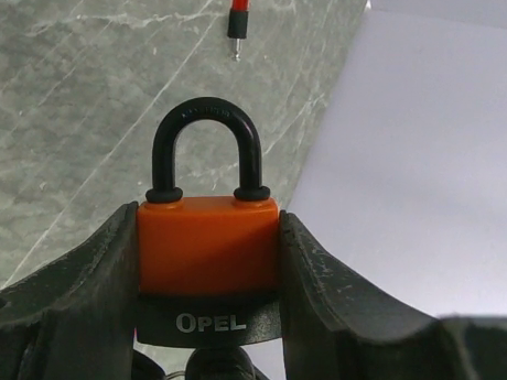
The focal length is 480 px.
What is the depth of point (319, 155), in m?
0.812
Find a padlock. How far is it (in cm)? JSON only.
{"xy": [207, 236], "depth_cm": 13.5}
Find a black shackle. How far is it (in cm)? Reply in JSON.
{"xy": [214, 109], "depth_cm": 13.0}
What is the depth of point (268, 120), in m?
0.581
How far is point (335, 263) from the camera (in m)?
0.099
